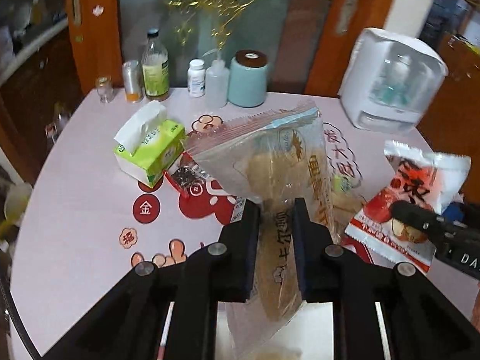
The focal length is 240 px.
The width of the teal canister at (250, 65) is 9.8 cm.
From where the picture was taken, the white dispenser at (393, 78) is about 59.0 cm away.
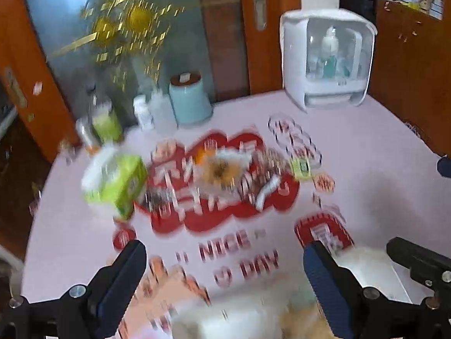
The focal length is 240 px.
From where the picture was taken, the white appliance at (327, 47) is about 53.6 cm away.
